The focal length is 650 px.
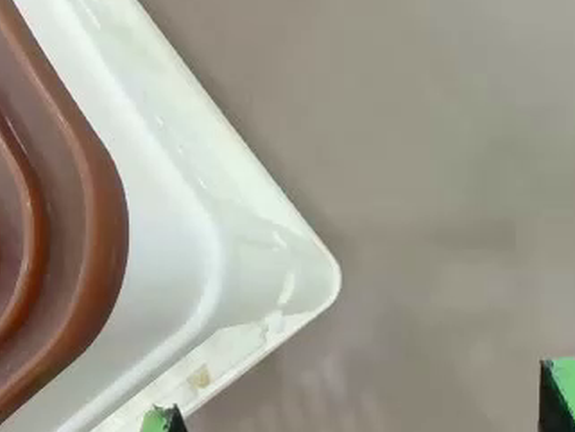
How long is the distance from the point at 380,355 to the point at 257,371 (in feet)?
0.161

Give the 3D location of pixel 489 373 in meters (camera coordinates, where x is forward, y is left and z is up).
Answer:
(0.240, -0.078, -0.062)

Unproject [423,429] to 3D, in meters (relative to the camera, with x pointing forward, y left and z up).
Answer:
(0.241, -0.052, -0.084)

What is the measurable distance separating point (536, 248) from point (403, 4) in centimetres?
11.6

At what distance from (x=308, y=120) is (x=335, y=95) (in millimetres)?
15

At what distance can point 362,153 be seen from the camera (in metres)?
0.258

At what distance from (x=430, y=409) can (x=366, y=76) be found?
136 millimetres

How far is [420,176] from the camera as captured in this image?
25.3 centimetres

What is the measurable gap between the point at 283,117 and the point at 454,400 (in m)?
0.132

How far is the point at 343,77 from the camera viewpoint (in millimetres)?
262

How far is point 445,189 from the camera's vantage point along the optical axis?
0.251m

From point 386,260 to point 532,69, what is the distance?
10.1cm

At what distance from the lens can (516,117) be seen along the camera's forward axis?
250 mm

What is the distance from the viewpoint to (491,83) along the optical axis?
9.98 inches

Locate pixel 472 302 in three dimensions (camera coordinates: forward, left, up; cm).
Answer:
(24.5, -7.2, -3.4)

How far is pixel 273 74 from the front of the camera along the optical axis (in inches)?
10.49

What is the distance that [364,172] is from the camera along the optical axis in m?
0.256

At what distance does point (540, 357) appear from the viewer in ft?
0.781
